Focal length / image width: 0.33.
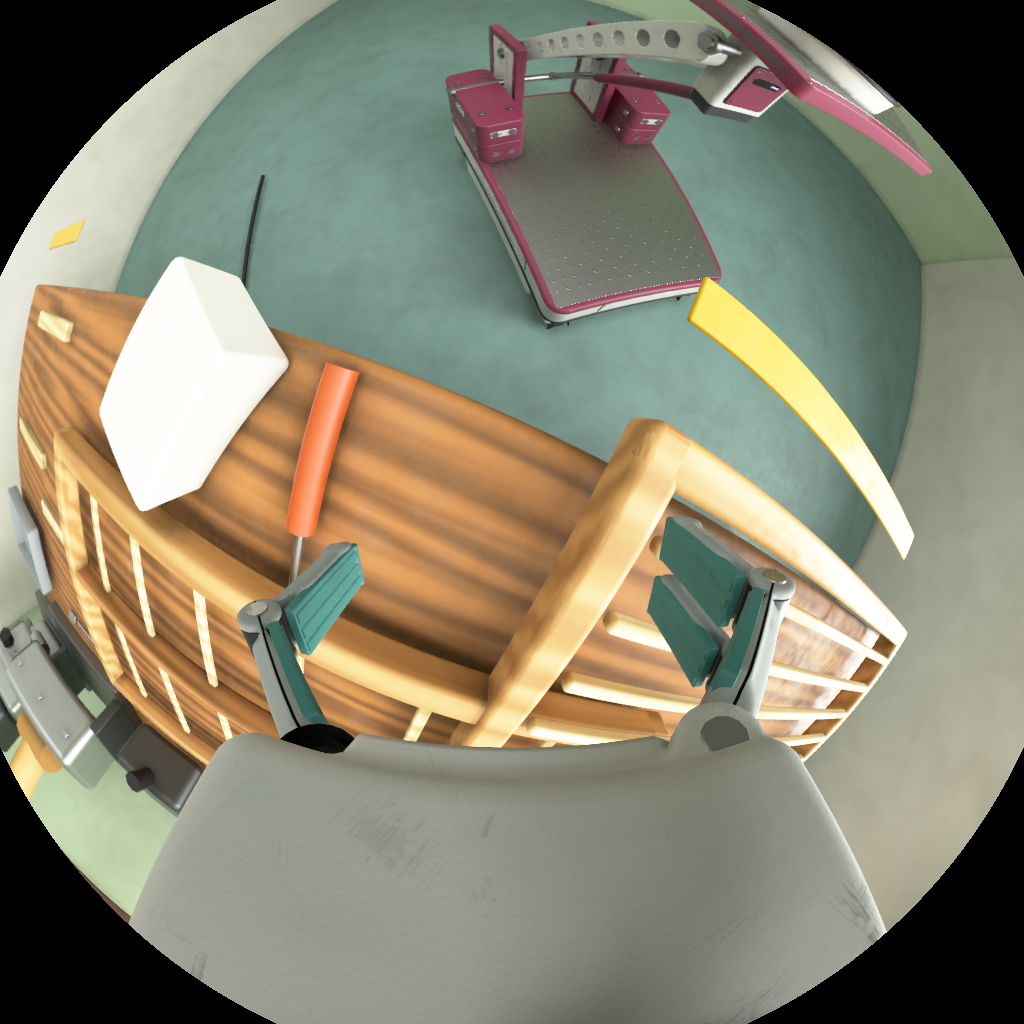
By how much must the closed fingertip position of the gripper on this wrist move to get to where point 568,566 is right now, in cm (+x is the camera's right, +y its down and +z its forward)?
(3.9, 1.5, 9.2)

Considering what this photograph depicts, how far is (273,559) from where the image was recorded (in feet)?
0.910

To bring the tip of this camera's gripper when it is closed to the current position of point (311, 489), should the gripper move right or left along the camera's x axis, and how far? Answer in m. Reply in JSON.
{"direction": "left", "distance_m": 0.156}

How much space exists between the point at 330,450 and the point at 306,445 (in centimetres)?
2.0

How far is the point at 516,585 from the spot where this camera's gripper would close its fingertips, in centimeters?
16.6

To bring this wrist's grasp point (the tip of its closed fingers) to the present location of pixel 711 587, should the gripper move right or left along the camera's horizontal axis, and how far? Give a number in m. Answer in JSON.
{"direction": "right", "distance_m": 0.061}

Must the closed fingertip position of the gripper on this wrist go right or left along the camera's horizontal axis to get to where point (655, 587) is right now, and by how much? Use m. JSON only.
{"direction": "right", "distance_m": 0.060}

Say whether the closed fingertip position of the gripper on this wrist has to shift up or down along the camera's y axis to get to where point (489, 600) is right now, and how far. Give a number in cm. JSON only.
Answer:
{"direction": "down", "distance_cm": 5.7}

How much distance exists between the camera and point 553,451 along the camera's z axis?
255 mm

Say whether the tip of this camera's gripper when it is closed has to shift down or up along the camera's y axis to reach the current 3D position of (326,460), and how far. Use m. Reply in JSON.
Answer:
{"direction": "up", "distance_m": 0.061}

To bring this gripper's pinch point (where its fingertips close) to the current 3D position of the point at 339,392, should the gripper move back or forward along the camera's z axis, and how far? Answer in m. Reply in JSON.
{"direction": "forward", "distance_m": 0.085}

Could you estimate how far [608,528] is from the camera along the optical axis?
19.6 cm

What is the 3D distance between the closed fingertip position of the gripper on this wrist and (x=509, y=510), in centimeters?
14.1

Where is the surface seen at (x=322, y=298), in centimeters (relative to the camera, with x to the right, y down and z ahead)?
(-62.7, -70.6, 84.6)

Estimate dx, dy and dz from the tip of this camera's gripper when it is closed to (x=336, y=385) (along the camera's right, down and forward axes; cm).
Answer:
(-12.5, -11.2, 8.1)

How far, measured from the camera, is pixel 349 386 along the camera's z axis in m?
0.218

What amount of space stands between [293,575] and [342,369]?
7.37 inches

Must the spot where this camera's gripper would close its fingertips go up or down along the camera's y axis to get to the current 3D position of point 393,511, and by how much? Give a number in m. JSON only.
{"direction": "up", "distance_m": 0.022}

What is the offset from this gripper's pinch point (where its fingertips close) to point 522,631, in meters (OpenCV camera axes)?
(0.009, 0.071, 0.124)

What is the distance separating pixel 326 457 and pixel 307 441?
0.066ft
